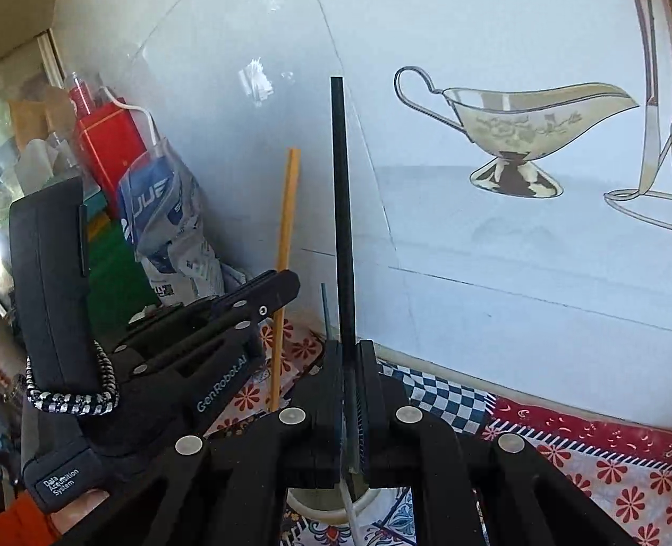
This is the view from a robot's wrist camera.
The scene depth at the point at 235,241 is 44.6 cm.
The point at 213,398 lies at roughly 11.0 cm from the camera.
As for the point at 316,30 and the point at 305,100, the farther away is the point at 305,100.
The camera is separated from the point at 245,61 by 21.5 cm.
